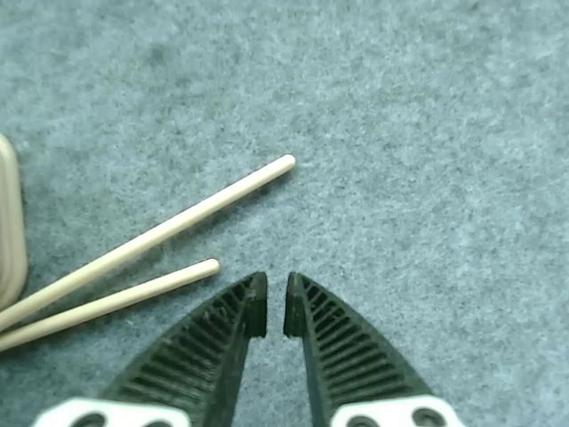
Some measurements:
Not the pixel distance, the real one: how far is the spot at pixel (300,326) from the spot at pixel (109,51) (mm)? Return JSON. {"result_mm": 196}
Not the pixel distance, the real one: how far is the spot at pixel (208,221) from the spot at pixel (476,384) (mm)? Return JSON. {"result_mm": 165}
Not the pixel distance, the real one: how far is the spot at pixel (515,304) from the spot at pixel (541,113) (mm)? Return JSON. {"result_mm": 112}
